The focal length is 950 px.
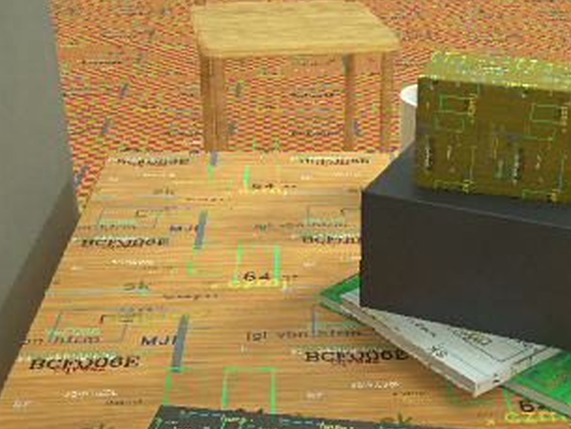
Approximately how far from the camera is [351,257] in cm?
73.5

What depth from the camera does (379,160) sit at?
3.020 feet

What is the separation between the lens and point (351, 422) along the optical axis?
48.7 cm

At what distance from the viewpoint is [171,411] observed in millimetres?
502

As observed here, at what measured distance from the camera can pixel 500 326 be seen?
0.58 meters
